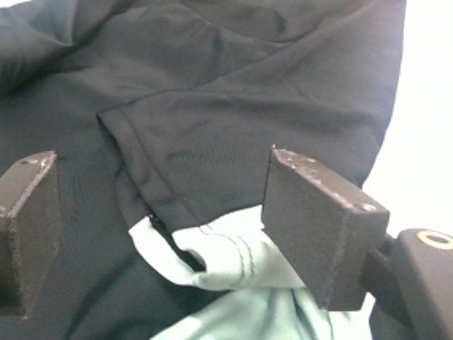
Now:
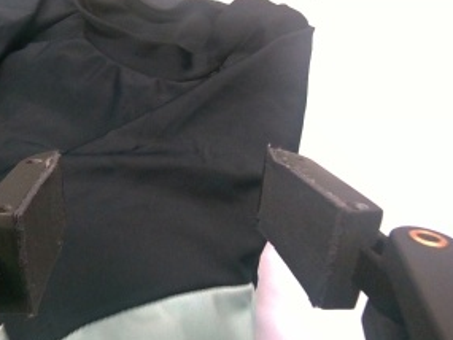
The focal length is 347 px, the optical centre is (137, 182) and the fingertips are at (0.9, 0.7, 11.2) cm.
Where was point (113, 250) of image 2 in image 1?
[236, 165]
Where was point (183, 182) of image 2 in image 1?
[294, 117]
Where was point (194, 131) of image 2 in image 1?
[297, 78]
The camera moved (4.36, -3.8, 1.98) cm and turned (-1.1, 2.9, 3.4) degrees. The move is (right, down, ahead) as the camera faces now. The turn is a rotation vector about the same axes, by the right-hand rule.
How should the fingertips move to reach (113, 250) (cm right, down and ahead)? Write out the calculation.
Same point in image 1: (236, 165)
Lens distortion: small
Without the rotation = (236, 165) rotated by (1.1, -2.9, -3.4) degrees = (216, 153)
Parallax in x = 216 - 113 = 103 px
Pixels from centre = 216 - 137 = 79 px
Depth = (focal length × move right - pixels from centre × move ahead) / parallax = (347 × 4.36 - 79 × 1.98) / 103 = (1512.92 - 156.42) / 103 = 1356.5 / 103 = 13.2 cm
Right of the camera = (x - centre x) × depth / focal length = (113 - 137) × 13.2 / 347 = -0.9 cm
Down from the camera = (y - centre y) × depth / focal length = (250 - 182) × 13.2 / 347 = 2.6 cm
From the fingertips = (right, down, depth) - fingertips = (-0.9, 2.6, 13.2) - (0.9, 0.7, 11.2) = (-1.8, 1.9, 2.0) cm
Between the fingers? no
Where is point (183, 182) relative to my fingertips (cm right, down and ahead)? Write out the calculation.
Same point in image 1: (294, 117)
Lens distortion: small
Without the rotation = (294, 117) rotated by (1.1, -2.9, -3.4) degrees = (270, 103)
Parallax in x = 270 - 183 = 87 px
Pixels from centre = 270 - 137 = 133 px
Depth = (focal length × move right - pixels from centre × move ahead) / parallax = (347 × 4.36 - 133 × 1.98) / 87 = (1512.92 - 263.34) / 87 = 1249.58 / 87 = 14.4 cm
Right of the camera = (x - centre x) × depth / focal length = (183 - 137) × 14.4 / 347 = 1.9 cm
Down from the camera = (y - centre y) × depth / focal length = (182 - 182) × 14.4 / 347 = 0.0 cm
From the fingertips = (right, down, depth) - fingertips = (1.9, 0.0, 14.4) - (0.9, 0.7, 11.2) = (1.0, -0.7, 3.2) cm
Between the fingers? no
